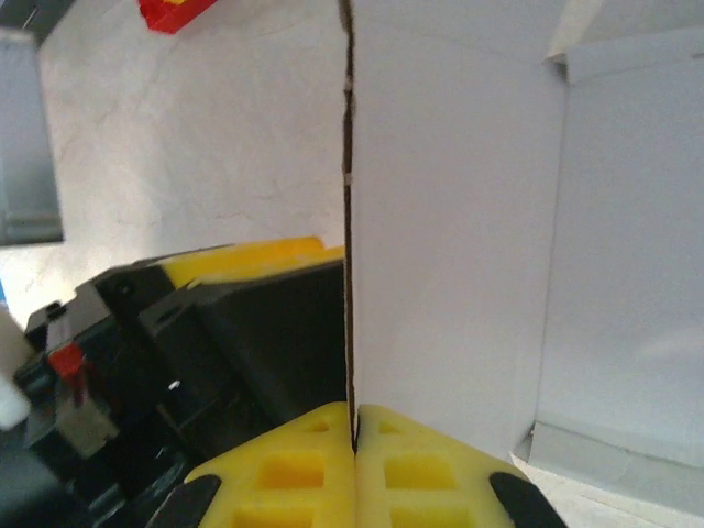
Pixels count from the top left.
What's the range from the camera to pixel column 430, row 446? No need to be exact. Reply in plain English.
Relative to the camera, pixel column 430, row 446 sits at a depth of 0.07 metres.

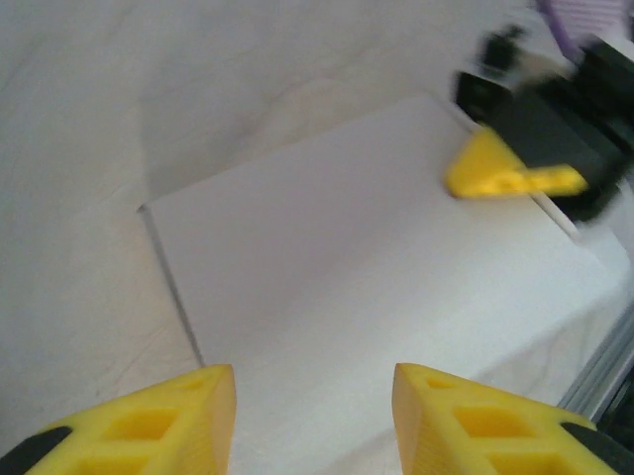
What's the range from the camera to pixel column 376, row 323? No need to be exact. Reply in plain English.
Relative to the camera, pixel column 376, row 323 sits at a depth of 0.18 metres.

